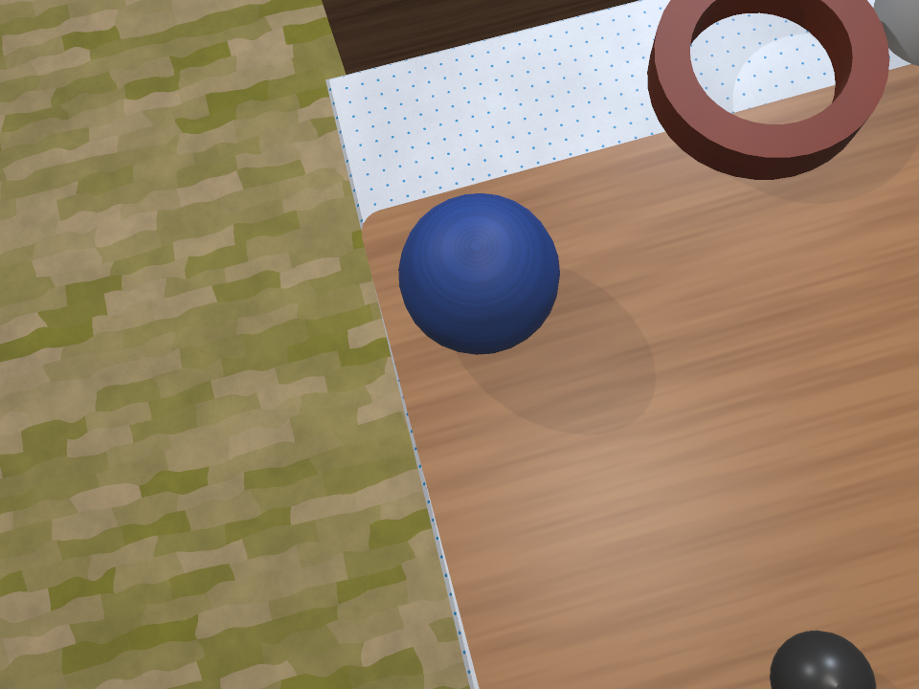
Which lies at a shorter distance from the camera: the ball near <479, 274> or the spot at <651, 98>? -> the ball near <479, 274>
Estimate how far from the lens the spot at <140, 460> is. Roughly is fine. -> 1.32m
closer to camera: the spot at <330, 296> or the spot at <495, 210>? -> the spot at <495, 210>
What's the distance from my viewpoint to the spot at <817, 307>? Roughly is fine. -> 0.42m
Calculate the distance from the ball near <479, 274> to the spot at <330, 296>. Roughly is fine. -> 1.02m
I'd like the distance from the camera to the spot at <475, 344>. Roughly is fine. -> 0.38m
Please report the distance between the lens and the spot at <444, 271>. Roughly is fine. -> 0.37m
